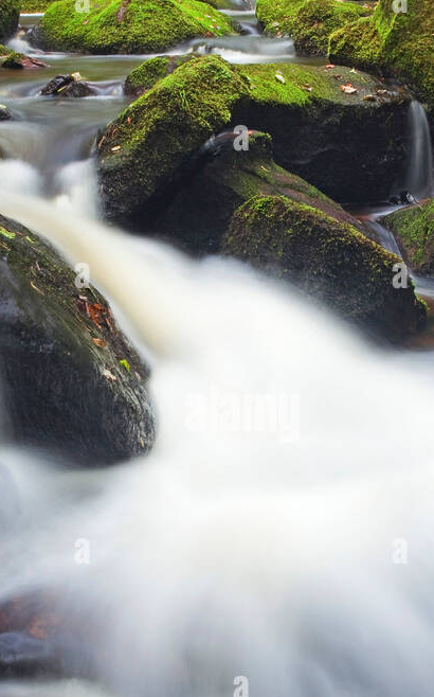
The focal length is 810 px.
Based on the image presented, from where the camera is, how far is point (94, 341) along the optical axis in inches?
183

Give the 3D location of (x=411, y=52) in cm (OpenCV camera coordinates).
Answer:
(185, -275, 812)

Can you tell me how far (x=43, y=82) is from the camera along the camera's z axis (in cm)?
919

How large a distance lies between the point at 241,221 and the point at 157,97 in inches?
44.2

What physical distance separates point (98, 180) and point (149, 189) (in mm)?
430

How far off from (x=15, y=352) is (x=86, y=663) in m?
1.77

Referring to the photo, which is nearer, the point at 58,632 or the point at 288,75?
the point at 58,632

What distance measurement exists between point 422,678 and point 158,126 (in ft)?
15.1

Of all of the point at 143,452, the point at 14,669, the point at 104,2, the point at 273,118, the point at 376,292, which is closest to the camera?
the point at 14,669

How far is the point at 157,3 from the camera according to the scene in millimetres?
11068

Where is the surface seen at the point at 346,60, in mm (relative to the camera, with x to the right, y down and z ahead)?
(1343, -2901, 8835)

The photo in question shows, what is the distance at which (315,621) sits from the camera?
11.4ft

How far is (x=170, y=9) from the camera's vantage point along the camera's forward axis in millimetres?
11161

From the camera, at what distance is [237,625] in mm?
3435

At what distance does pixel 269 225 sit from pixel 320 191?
1.66 meters

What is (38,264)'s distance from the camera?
15.7 ft

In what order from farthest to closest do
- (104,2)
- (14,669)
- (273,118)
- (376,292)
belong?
(104,2) → (273,118) → (376,292) → (14,669)

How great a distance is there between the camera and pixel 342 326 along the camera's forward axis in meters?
6.16

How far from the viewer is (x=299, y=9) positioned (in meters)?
11.5

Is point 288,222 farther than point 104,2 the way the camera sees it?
No

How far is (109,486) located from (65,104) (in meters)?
5.11

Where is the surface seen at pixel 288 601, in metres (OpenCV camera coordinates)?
(0.33, 1.15, 3.58)

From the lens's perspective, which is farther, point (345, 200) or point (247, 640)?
point (345, 200)
